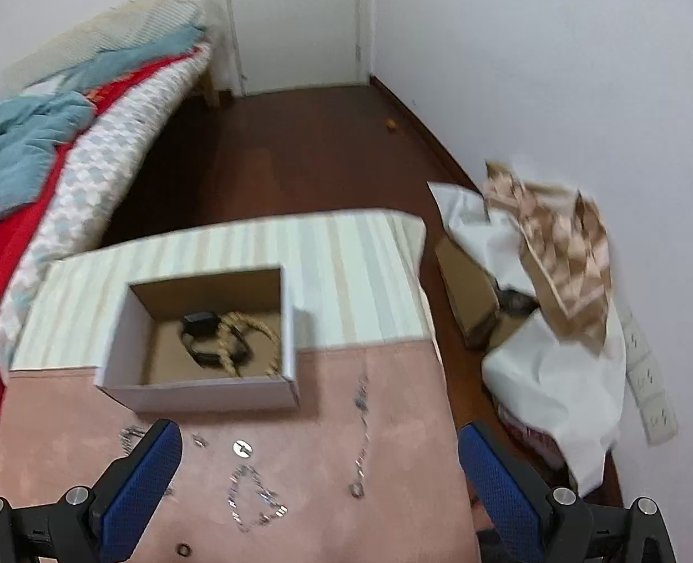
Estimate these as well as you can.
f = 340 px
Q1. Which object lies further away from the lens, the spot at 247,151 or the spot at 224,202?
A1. The spot at 247,151.

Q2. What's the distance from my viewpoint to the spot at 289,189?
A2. 4.2 ft.

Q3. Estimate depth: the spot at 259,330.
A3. 1.2 ft.

